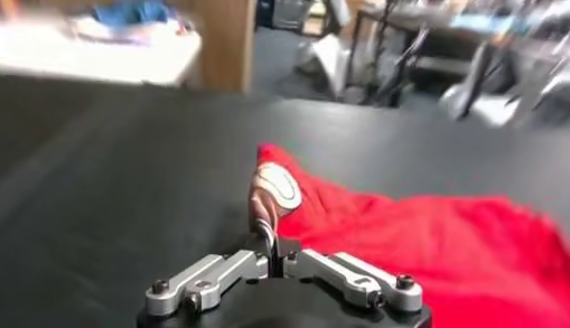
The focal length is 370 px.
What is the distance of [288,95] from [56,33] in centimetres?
241.3

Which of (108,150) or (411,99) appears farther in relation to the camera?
(411,99)

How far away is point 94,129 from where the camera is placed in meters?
0.408

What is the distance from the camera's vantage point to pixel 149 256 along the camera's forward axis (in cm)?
25.4

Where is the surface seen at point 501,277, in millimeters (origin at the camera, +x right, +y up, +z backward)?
(143, -75, -256)

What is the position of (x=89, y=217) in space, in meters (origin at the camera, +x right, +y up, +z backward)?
(-0.154, -0.042, -0.278)

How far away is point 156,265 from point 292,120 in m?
0.311

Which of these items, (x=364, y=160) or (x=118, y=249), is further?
(x=364, y=160)

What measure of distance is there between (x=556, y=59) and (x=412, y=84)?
2.566 m

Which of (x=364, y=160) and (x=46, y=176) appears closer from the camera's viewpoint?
(x=46, y=176)

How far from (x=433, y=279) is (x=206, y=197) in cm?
19.1

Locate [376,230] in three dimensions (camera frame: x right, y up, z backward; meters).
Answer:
(0.070, -0.051, -0.290)

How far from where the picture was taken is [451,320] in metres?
0.224

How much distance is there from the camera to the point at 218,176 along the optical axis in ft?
1.184

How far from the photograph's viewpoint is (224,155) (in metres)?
0.399

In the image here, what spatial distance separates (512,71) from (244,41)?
2500mm

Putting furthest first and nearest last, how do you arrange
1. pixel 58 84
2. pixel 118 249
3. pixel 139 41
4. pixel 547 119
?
pixel 547 119 > pixel 139 41 > pixel 58 84 > pixel 118 249

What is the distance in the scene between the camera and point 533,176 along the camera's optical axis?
0.465 m

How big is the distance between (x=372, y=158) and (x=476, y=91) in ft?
7.078

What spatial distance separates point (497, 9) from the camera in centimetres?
264.1

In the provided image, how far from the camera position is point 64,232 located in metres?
0.261

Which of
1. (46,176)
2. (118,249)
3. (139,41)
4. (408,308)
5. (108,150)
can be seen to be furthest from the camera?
(139,41)

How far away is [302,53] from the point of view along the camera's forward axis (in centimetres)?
381.3
